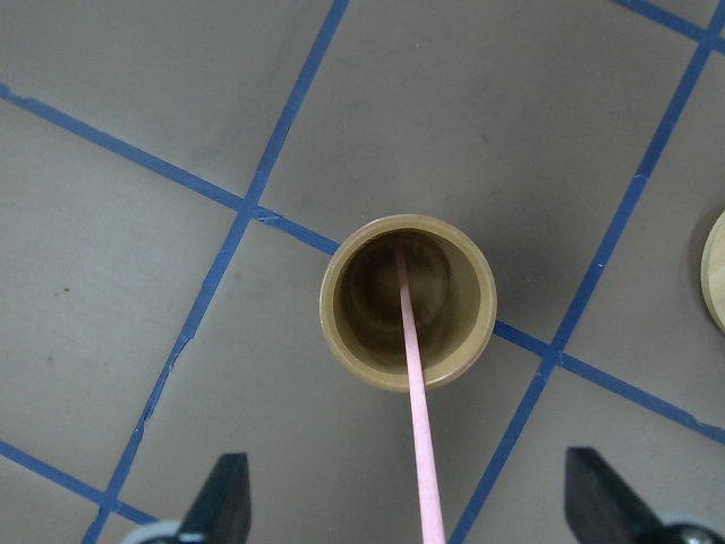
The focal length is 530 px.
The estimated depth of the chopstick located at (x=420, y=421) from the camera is 21.6 cm.
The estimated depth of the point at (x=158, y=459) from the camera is 38.1 cm.
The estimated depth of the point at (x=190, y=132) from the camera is 36.6 cm.
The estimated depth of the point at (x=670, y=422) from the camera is 36.4 cm.
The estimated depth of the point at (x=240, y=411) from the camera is 37.7 cm.
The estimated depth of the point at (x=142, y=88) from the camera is 36.6 cm.
